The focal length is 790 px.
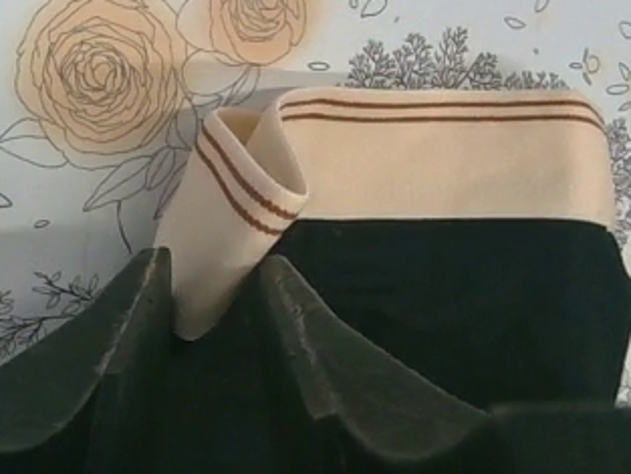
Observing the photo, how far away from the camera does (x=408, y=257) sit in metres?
0.20

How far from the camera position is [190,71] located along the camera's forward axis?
0.590 ft

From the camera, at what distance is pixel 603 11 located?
247 millimetres

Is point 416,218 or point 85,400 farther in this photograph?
point 416,218

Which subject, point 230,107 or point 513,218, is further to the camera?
point 513,218

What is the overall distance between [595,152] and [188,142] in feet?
0.35

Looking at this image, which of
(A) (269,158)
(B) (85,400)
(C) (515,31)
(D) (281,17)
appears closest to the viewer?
(B) (85,400)

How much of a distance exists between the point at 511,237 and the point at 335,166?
0.05 metres

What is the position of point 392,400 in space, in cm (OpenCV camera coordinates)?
(0.8, 1.6, 8.3)

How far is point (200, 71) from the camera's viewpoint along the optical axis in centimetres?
18.1

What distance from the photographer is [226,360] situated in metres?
0.19

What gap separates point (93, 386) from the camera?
8.3 cm

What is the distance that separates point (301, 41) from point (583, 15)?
0.324 ft

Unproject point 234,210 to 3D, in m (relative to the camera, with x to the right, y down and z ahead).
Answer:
(-0.016, -0.005, 0.156)

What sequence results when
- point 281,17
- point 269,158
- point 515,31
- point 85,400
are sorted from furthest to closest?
point 515,31 → point 281,17 → point 269,158 → point 85,400

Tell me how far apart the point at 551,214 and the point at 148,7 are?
4.43 inches

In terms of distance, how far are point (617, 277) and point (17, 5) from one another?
0.534 ft

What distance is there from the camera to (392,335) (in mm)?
200

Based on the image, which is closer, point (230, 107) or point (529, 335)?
point (230, 107)

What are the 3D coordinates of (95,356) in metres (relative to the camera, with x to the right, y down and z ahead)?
(-0.026, 0.014, 0.092)

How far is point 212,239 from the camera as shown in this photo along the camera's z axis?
0.16 metres

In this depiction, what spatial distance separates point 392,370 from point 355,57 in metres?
0.12

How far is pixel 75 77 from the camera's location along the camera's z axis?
0.17 metres
